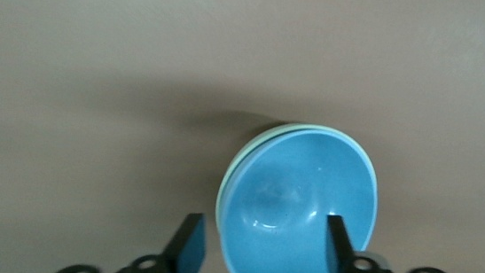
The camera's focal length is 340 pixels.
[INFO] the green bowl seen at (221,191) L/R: left
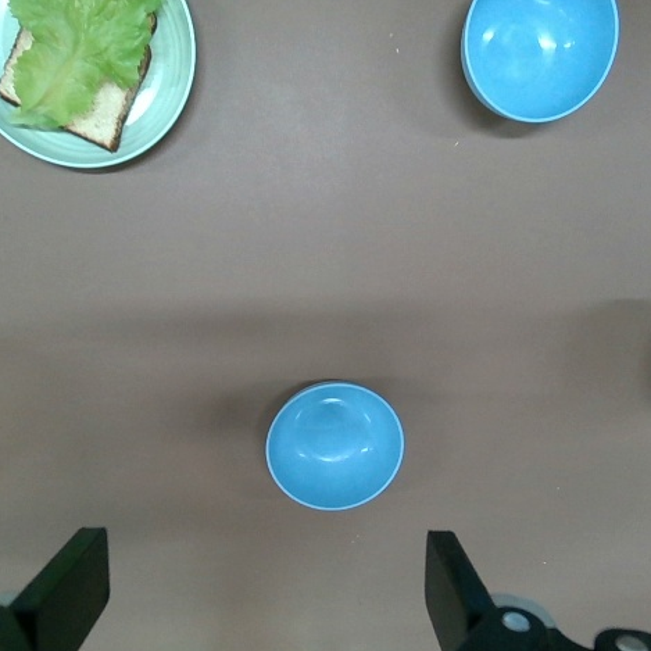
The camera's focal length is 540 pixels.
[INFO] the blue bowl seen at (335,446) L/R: right
